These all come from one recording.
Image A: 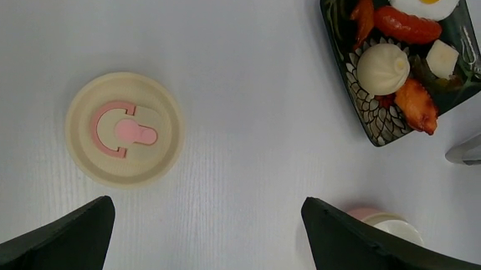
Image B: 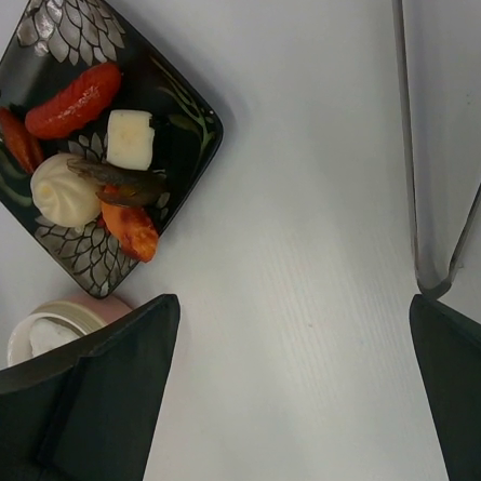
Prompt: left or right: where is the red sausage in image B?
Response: left

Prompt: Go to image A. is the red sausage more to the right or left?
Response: right

